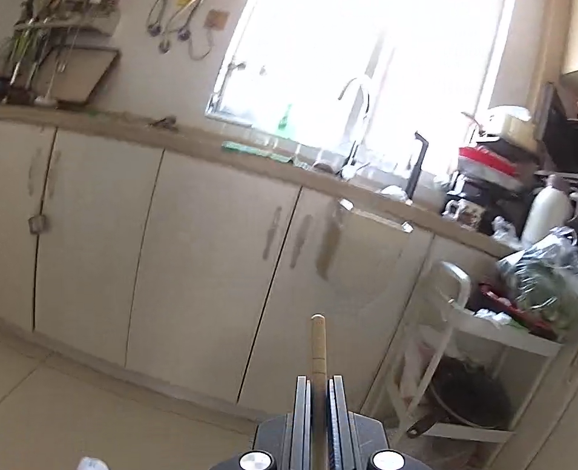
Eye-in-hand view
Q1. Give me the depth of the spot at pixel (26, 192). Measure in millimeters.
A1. Around 934 millimeters.

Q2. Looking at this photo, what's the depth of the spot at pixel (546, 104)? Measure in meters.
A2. Around 1.016 meters.

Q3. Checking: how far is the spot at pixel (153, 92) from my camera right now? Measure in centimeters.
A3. Around 140.5 centimeters.

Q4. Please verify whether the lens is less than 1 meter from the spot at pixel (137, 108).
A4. No.

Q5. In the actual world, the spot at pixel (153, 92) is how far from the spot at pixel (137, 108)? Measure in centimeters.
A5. Around 9.3 centimeters.

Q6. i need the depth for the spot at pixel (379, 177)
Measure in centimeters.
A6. Around 143.5 centimeters.

